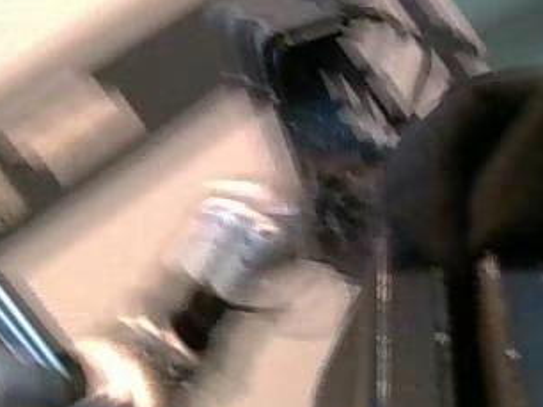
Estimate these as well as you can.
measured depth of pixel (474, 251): 8.5 cm
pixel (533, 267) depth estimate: 8.2 cm
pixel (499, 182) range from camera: 8.8 cm
